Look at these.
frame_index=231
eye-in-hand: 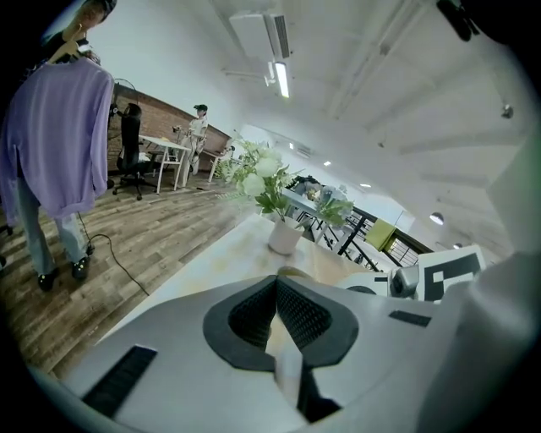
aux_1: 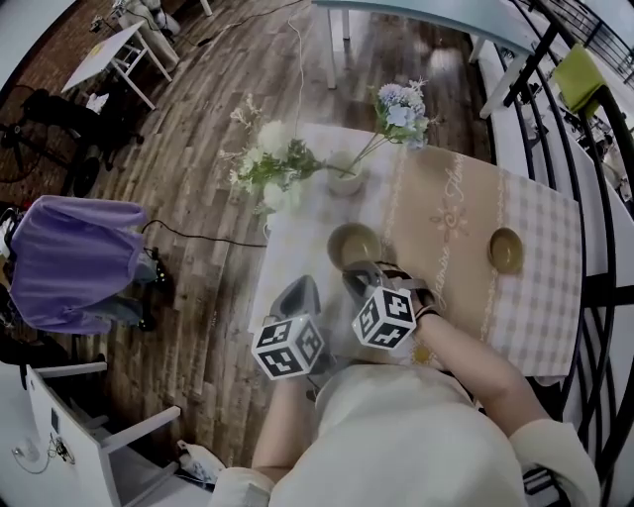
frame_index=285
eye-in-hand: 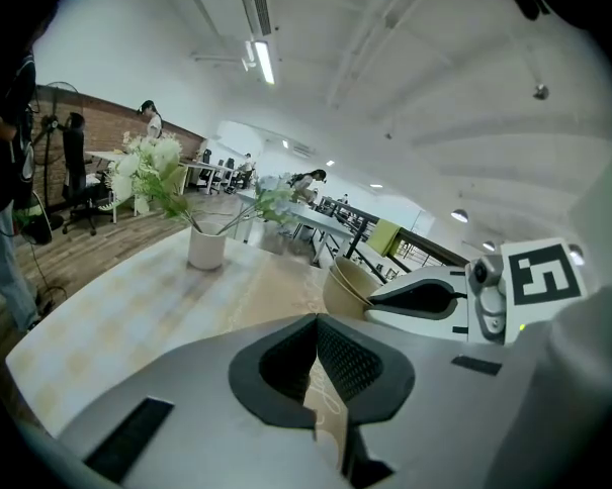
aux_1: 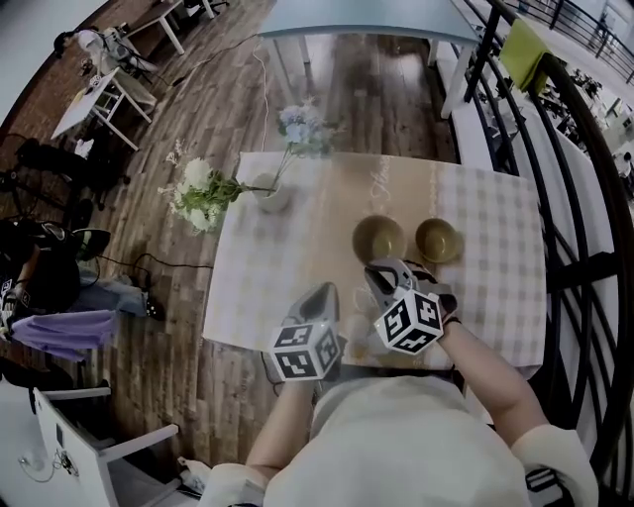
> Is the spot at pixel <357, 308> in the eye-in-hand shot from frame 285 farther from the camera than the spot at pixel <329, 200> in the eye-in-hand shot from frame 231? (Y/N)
N
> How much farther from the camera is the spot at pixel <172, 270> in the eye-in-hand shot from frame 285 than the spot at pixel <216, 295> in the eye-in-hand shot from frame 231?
19.6 cm
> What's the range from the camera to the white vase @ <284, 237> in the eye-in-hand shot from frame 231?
Approx. 34.5 cm
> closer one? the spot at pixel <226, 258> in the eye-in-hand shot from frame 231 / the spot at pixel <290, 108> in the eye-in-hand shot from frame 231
The spot at pixel <226, 258> in the eye-in-hand shot from frame 231
